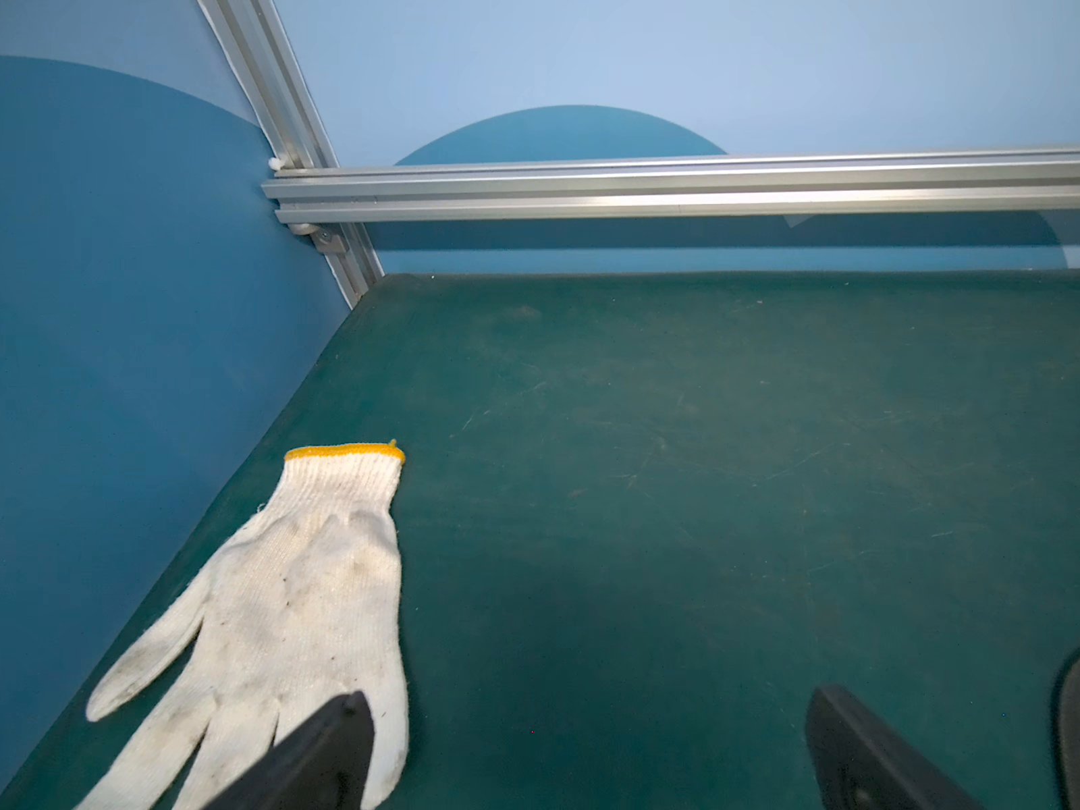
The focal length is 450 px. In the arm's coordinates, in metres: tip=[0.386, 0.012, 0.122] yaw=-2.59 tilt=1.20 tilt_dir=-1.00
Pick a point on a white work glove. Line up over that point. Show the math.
White work glove: pixel (289, 605)
Where the gripper would land: (609, 768)
Offset right in the image ≈ -0.152 m
Offset up in the image ≈ 0.061 m
Image right, in the arm's axes = (cos(yaw), sin(yaw)) = (cos(-2.59), sin(-2.59)) = (-0.852, -0.524)
Image up, in the arm's axes = (-sin(yaw), cos(yaw)) = (0.524, -0.852)
Move = offset right × image right + offset up × image up = -0.152 × (-0.852, -0.524) + 0.061 × (0.524, -0.852) = (0.161, 0.028) m
Goal = tip + move = (0.386, 0.012) + (0.161, 0.028) = (0.547, 0.040) m
Length of the move = √(0.161² + 0.028²) = 0.163 m
Lined up already (within 0.02 m)? 0.163 ≥ 0.02, so no
